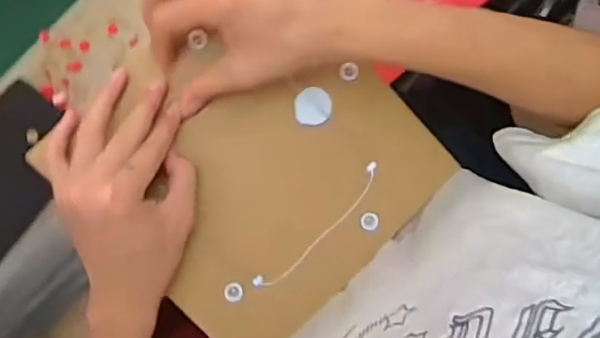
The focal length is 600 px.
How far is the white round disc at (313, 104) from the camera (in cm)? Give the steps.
Opposite edges: (313, 86), (313, 126)
Real size ≈ 2.9 cm
Size in the image = 126 - 86 = 40 px
Distance = focal length · real size / size in the image = 600 · 2.9 / 40 = 43.5 cm
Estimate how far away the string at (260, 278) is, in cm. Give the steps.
Opposite edges: (257, 287), (376, 168)
Real size ≈ 12.3 cm
Size in the image = √((376 - 257)² + (287 - 168)²) = 168 px
Distance = focal length · real size / size in the image = 600 · 12.3 / 168 = 43.9 cm
